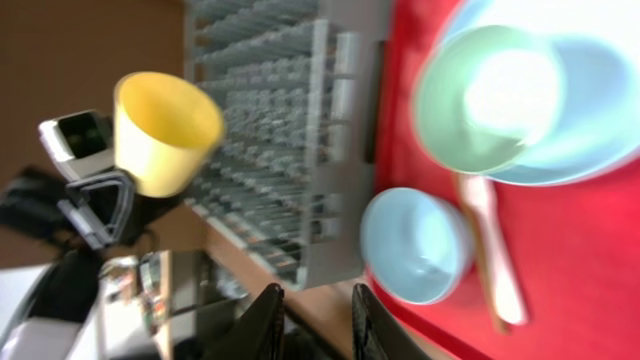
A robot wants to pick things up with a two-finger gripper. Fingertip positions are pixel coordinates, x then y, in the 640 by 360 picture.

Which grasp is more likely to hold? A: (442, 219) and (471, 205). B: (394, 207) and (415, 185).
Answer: A

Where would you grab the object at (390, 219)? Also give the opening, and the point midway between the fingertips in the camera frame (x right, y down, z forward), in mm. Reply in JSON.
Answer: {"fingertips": [[398, 180], [411, 213]], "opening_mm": 40, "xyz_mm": [99, 20, 367]}

